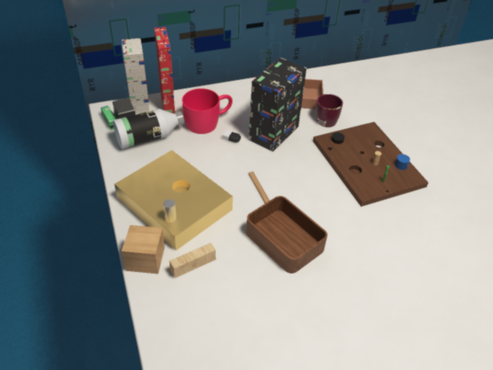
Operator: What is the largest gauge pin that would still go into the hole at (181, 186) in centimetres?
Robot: around 3.4 centimeters
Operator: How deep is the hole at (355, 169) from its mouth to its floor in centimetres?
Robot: around 1.1 centimeters
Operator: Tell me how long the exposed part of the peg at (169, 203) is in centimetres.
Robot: around 4.0 centimeters
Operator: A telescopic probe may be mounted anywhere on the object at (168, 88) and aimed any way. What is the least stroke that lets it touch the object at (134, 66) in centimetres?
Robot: around 3.3 centimeters
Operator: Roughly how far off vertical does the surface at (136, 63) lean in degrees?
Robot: around 0°
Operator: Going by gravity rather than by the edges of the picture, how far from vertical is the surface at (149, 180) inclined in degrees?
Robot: around 90°
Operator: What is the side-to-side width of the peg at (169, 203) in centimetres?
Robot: around 2.0 centimeters
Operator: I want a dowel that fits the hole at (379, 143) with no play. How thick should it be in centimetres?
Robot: around 2.3 centimeters
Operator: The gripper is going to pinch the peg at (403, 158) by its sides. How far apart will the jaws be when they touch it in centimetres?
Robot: around 2.7 centimeters
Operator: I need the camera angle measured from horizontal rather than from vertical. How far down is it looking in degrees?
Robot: around 46°
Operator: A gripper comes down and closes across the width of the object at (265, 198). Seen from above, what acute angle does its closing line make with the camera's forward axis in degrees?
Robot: around 68°
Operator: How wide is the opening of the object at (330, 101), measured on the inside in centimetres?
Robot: around 5.4 centimeters
